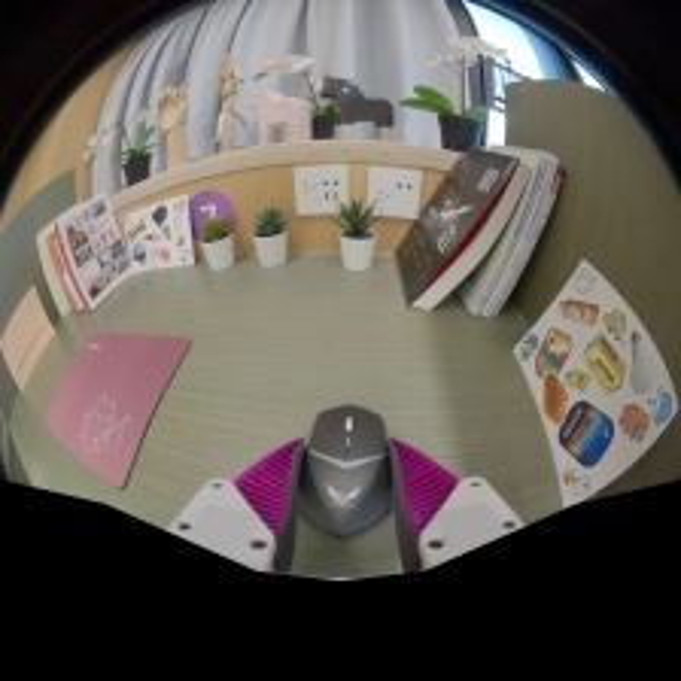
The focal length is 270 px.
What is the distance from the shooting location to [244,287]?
389 mm

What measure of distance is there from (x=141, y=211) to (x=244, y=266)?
1.025 feet

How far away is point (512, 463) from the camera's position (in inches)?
6.89

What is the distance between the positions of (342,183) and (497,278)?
11.06 inches

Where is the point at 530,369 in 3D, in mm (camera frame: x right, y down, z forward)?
(213, 33, 242)

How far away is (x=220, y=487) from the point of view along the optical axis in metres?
0.089

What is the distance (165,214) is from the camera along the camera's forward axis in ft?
1.360

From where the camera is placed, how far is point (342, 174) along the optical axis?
374mm

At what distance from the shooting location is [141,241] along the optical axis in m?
0.446

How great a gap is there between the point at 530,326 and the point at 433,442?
0.243 m

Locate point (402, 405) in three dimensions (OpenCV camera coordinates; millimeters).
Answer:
(55, 60, 231)

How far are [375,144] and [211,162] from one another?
0.955ft

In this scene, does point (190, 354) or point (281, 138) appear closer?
point (190, 354)

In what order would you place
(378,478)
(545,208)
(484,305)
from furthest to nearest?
(484,305), (545,208), (378,478)

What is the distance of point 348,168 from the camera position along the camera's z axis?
1.208 ft

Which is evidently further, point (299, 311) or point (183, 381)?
point (299, 311)

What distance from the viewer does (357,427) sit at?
0.155 m

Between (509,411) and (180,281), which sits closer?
(509,411)

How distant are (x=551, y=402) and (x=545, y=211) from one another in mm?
221

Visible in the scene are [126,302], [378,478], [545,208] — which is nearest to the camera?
[378,478]

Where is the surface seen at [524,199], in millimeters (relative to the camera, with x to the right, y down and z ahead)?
(211, -162, 217)

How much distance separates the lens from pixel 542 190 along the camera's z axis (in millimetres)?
199

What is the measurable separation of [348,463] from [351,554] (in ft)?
0.259
